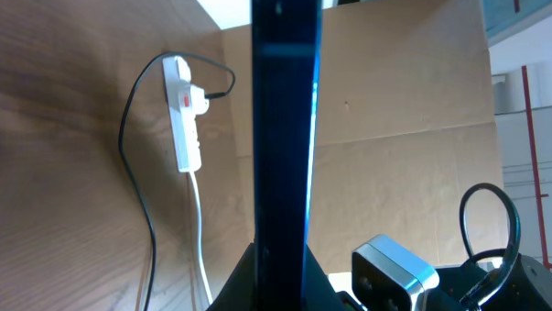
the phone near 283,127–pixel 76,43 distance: 37.4 centimetres
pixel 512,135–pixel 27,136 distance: 353.2 centimetres
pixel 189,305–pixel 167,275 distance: 9.8 centimetres
